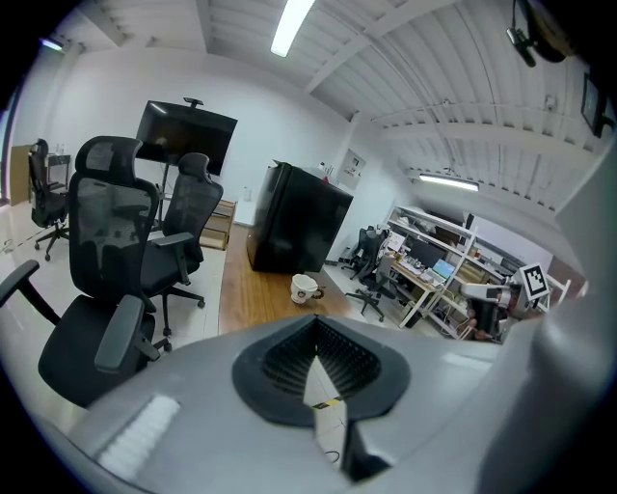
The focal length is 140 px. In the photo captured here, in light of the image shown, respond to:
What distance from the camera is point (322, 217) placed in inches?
26.25

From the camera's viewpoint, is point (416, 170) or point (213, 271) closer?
point (213, 271)

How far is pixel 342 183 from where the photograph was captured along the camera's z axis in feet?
7.679

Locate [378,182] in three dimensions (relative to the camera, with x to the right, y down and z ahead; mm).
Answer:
(1415, -1302, 2756)

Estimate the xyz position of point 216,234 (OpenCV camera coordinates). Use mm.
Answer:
(-1409, -151, 1958)

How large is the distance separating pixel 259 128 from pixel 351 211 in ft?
6.758

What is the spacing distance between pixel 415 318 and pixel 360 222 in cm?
205.6

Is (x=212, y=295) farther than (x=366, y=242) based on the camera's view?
No

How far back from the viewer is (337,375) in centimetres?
8.1

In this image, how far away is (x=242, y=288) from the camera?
1.671 feet

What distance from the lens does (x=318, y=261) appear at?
2.567ft

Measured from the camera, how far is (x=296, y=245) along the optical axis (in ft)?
2.212

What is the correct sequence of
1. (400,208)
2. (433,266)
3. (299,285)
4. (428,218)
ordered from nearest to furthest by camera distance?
(299,285) < (433,266) < (428,218) < (400,208)

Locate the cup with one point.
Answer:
(306, 288)

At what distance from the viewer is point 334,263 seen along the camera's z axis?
3065 millimetres

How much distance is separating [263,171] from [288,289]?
1.881 meters

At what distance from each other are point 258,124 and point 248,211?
1304mm

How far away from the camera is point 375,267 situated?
183.2cm
